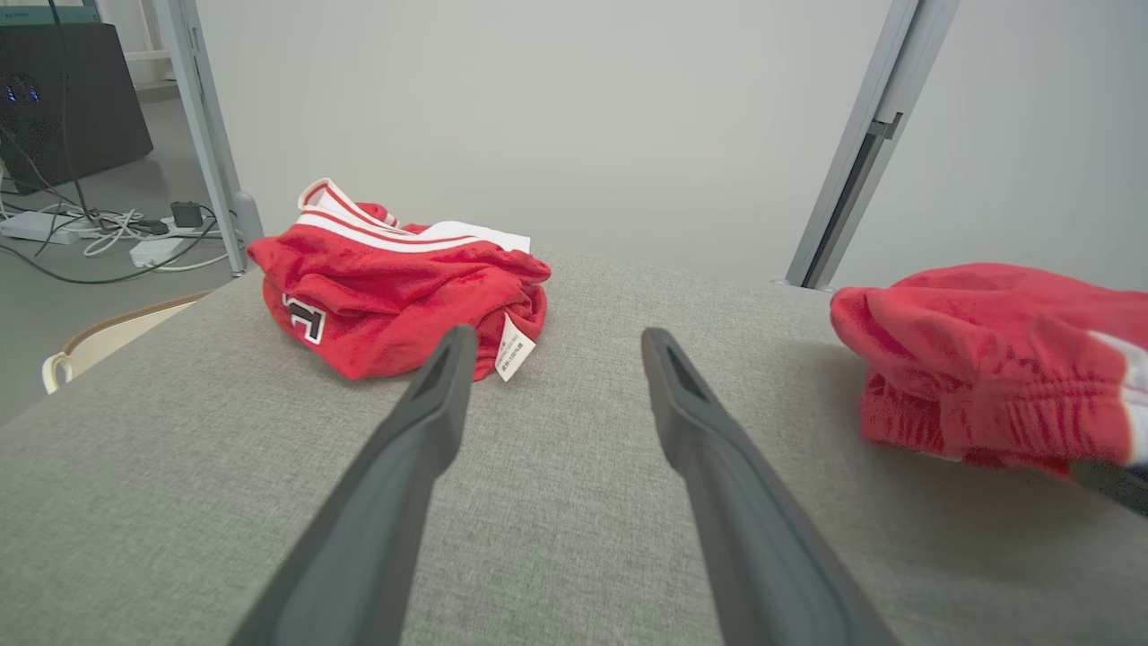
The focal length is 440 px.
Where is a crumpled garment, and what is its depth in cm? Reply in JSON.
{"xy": [395, 288], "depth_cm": 24.3}
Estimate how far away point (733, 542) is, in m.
0.060
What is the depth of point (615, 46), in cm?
57.6
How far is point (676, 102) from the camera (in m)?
0.597
